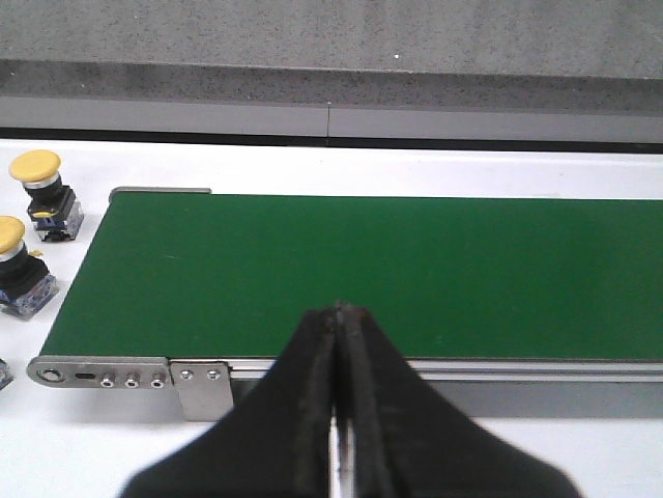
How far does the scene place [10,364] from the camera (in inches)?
14.48

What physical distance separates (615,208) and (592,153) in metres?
0.202

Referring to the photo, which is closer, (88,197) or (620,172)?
(88,197)

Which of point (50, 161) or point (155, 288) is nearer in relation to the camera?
point (155, 288)

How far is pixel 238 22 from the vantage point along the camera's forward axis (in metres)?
0.583

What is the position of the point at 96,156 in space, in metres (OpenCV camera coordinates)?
(-0.253, -0.075, 0.550)

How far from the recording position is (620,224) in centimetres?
39.5

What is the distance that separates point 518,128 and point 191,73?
1.176 feet

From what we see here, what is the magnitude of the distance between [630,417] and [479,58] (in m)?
0.361

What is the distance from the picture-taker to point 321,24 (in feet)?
1.924

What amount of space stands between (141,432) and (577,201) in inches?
14.42

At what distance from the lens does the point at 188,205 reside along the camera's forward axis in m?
0.396

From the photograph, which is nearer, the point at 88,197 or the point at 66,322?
the point at 66,322

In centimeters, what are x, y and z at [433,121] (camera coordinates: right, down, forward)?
(11.2, -11.5, 56.5)

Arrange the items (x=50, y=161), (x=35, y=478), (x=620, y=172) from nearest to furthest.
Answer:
(x=35, y=478) → (x=50, y=161) → (x=620, y=172)

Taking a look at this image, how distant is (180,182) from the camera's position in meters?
0.524

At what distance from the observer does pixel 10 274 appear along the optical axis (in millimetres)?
373

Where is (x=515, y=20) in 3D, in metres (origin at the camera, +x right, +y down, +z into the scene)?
(0.219, -0.246, 0.613)

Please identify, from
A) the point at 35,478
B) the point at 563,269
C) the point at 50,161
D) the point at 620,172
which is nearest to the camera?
the point at 35,478

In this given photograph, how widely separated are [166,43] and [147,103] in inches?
2.58

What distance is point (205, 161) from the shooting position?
551 millimetres

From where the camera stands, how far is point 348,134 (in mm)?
579

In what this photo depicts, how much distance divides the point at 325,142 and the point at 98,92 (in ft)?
0.800
